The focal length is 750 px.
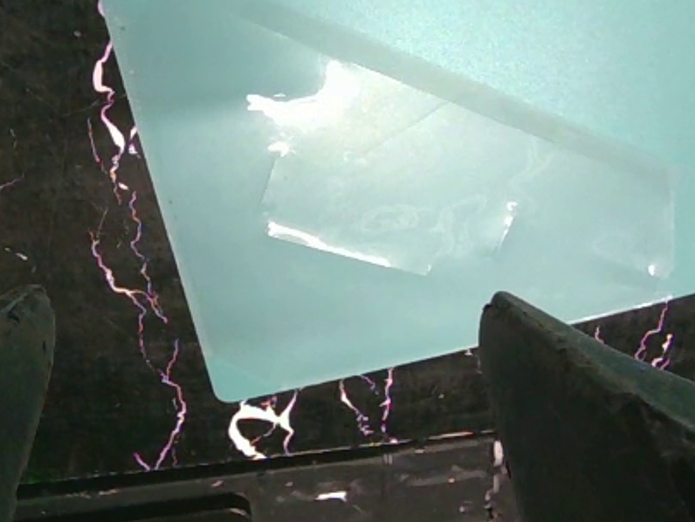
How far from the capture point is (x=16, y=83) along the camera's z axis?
22.9cm

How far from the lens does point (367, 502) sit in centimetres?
34.6

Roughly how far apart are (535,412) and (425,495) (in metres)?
0.241

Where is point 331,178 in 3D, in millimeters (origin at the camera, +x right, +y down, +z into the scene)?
(-6, -30, 266)

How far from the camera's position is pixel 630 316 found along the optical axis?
1.055ft

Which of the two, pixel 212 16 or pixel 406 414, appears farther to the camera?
pixel 406 414

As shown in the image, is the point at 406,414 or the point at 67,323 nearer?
the point at 67,323

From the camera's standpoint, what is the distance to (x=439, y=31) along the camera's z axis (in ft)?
0.818

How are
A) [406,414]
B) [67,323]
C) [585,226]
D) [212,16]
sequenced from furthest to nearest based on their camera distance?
[406,414] → [585,226] → [67,323] → [212,16]

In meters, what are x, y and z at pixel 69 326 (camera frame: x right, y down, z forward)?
(-0.105, 0.025, 0.273)

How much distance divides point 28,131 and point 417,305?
0.158m

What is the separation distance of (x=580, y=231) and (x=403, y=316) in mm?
75

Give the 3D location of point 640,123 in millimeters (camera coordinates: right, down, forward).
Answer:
(107, -51, 280)

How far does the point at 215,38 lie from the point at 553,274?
160 millimetres

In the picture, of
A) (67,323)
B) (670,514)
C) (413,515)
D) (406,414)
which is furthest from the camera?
(413,515)

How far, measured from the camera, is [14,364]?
124 millimetres

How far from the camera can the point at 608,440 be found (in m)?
0.098

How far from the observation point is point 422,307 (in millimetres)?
298

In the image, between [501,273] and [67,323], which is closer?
[67,323]

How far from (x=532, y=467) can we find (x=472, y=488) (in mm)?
240

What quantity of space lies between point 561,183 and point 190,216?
13.8 centimetres

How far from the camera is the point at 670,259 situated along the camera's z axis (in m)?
0.310

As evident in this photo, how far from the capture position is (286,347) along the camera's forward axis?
0.295 m
